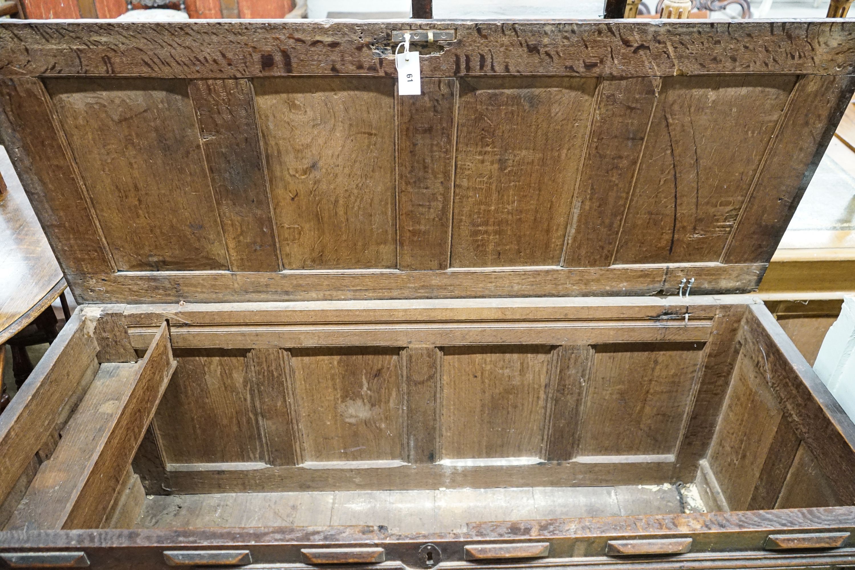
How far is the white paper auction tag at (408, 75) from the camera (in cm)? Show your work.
Opposite edges: (407, 52), (409, 95)
Real size ~ 9.4 cm
Size in the image = sqrt((409 - 407)**2 + (95 - 52)**2) = 43 px
Focal length ~ 600 px
Depth = focal length * real size / size in the image = 600 * 9.4 / 43 = 131.2 cm
